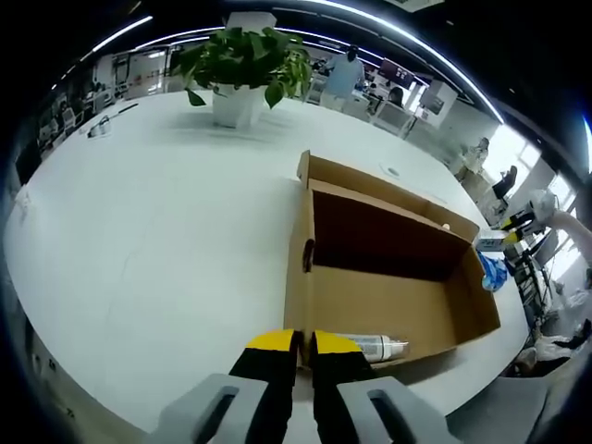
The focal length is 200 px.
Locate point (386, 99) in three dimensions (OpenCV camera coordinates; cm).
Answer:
(108.7, -189.1, 193.4)

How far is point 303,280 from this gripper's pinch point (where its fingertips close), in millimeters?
24

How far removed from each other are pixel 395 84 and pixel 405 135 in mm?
885

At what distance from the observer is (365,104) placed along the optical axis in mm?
2230

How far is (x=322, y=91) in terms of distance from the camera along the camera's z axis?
2158 mm

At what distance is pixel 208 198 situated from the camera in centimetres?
26.2

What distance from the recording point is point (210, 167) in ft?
1.01

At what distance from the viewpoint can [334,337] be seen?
0.10 meters

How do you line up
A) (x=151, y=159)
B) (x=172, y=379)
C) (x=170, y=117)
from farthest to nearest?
(x=170, y=117) > (x=151, y=159) > (x=172, y=379)

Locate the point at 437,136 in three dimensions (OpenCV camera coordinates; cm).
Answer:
(207.2, -163.6, 220.9)

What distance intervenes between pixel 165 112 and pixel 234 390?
80.6 cm

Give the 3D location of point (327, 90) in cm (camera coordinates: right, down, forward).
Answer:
(30.7, -201.2, 202.3)

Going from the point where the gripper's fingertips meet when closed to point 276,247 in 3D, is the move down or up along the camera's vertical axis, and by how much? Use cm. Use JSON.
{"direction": "up", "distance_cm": 4.2}

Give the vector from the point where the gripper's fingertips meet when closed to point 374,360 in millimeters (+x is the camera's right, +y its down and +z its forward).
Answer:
(71, 67, 33)

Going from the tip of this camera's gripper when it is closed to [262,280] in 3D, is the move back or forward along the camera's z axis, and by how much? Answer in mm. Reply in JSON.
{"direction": "forward", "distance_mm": 87}

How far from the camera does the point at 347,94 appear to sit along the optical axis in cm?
203.0

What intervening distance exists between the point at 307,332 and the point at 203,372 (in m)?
0.12

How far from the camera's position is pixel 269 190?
309mm

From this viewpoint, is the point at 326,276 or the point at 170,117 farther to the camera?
the point at 170,117

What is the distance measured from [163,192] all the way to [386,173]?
53.1cm

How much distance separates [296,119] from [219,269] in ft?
1.95

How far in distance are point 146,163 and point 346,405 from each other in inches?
17.95

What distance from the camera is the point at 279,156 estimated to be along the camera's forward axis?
15.12 inches

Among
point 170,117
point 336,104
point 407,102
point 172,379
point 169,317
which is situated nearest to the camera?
point 172,379

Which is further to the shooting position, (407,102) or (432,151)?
(407,102)

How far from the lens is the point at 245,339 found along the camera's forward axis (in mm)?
168

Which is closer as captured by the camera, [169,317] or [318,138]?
[169,317]
